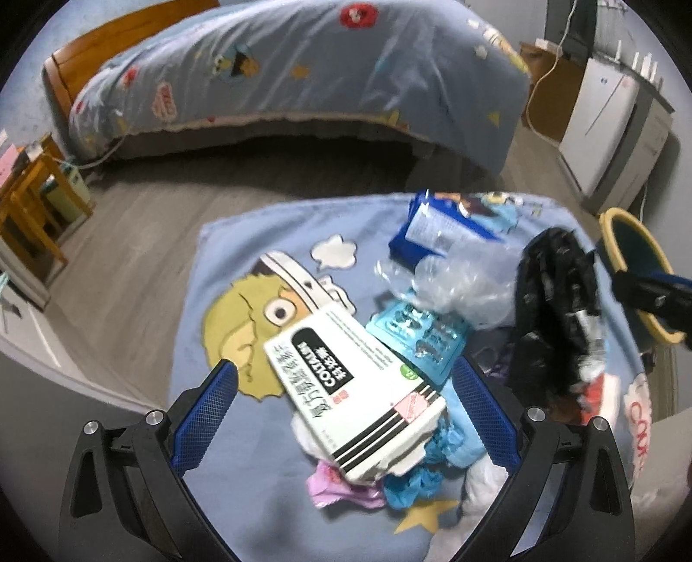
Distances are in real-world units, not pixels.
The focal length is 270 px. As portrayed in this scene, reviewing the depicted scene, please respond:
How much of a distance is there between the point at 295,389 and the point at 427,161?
575 millimetres

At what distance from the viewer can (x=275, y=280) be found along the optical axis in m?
0.25

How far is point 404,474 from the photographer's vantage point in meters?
0.13

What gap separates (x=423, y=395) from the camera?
141mm

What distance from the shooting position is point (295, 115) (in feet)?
1.71

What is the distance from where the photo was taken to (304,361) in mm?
181

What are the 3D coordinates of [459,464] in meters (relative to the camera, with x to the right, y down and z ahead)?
(0.077, 0.125, 0.137)

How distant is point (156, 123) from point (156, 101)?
0.09 metres

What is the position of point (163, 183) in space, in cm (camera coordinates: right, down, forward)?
(-67.7, -36.5, 77.5)

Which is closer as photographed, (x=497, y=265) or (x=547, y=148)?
(x=497, y=265)

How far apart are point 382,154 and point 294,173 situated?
27.9 centimetres

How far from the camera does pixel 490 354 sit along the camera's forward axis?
0.20 m

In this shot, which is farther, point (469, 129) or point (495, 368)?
point (469, 129)

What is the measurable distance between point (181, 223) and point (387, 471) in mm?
769

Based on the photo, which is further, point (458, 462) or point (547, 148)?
point (547, 148)

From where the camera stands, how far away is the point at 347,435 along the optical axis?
134 mm

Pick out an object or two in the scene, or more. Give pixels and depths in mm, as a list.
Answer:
- blue packet (437, 228): 221 mm
- white medicine box (346, 389): 157 mm
- teal blister pack (415, 337): 186 mm

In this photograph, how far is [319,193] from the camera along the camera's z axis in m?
0.67
